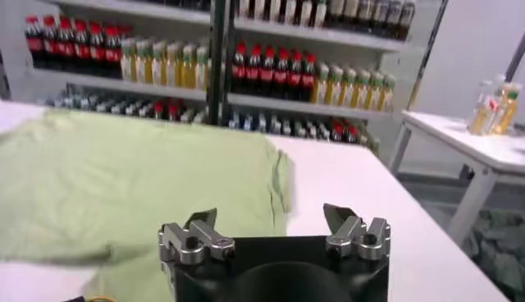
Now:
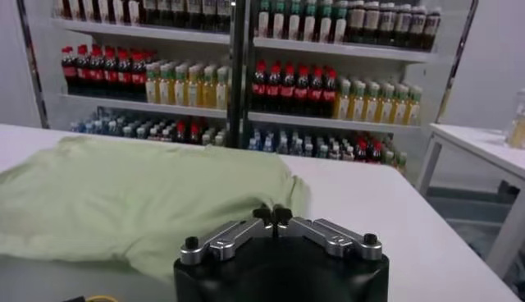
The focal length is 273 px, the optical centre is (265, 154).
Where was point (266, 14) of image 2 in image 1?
out of view
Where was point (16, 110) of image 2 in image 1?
out of view
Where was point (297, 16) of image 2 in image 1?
out of view
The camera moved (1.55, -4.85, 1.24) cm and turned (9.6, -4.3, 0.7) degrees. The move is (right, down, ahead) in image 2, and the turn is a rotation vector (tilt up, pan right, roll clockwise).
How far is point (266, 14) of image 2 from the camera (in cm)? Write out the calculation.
In image 1: out of view, so can't triangulate
Depth ~ 126.2 cm
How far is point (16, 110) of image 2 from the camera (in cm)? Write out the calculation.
In image 1: out of view, so can't triangulate
Depth ~ 208.3 cm
